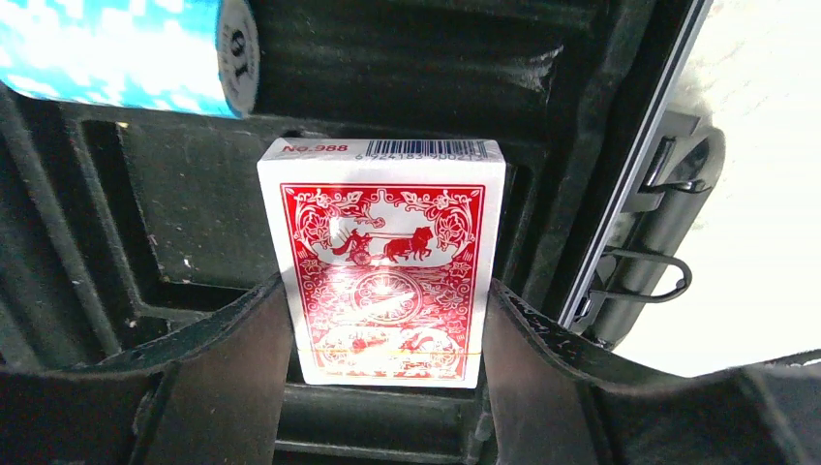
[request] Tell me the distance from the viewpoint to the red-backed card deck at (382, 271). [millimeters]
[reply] 125 mm or so.
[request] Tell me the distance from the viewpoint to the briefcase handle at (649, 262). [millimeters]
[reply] 185 mm or so.
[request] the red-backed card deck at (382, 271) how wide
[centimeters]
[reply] I'd estimate 6.4 cm.
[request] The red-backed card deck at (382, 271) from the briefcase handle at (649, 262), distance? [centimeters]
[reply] Just about 12.9 cm.
